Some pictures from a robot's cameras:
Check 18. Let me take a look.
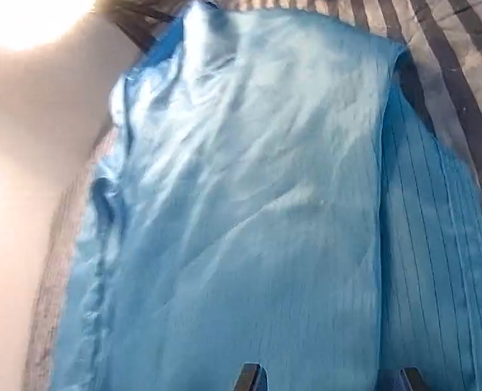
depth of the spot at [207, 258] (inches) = 9
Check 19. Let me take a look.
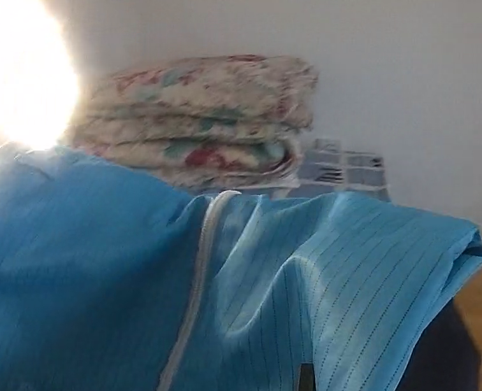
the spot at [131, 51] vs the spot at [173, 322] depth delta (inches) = 50
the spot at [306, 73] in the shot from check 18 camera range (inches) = 9
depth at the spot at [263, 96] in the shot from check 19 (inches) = 39
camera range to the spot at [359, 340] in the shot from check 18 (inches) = 5
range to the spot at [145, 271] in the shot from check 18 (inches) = 11
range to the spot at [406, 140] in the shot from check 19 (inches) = 53
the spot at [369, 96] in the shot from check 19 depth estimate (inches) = 52
